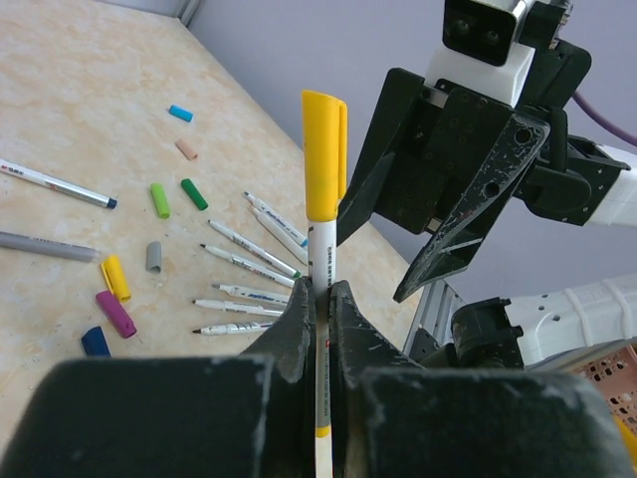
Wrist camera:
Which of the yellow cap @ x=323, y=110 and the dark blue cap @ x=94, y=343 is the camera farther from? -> dark blue cap
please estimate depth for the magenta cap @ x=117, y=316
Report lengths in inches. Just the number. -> 12.1
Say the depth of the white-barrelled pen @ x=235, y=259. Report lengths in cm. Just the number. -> 43.6
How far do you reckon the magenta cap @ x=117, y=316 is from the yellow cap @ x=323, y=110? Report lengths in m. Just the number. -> 0.269
